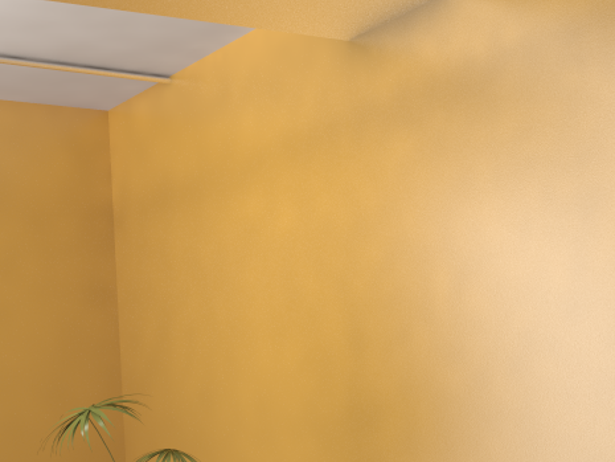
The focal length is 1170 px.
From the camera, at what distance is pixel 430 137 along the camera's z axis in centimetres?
685

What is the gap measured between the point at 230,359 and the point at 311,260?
122 centimetres

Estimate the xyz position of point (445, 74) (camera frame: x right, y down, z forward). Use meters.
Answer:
(0.79, -0.90, 6.76)

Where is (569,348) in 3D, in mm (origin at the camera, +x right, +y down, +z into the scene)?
(1332, 599, 5940)

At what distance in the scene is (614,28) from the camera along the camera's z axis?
18.9 ft

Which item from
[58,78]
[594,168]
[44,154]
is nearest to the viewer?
[594,168]

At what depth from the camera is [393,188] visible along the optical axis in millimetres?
7105

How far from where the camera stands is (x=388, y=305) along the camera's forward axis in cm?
711

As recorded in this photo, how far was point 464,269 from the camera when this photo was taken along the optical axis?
6.58 m

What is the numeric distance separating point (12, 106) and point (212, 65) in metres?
1.95

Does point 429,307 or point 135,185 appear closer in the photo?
point 429,307

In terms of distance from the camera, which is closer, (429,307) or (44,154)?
(429,307)

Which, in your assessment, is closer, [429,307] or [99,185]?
[429,307]

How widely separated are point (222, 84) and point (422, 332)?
2.85 meters

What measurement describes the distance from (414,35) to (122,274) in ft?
13.1

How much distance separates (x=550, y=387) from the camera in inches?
238

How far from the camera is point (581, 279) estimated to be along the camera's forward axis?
232 inches

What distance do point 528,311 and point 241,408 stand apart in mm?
2888

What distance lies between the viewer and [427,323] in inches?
268

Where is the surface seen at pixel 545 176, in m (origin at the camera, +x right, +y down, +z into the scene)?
(1.24, -0.28, 6.11)

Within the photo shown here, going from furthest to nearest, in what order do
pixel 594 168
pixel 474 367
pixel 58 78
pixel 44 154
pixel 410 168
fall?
1. pixel 44 154
2. pixel 58 78
3. pixel 410 168
4. pixel 474 367
5. pixel 594 168

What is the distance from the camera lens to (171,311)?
9260 millimetres

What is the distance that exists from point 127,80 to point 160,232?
49.0 inches
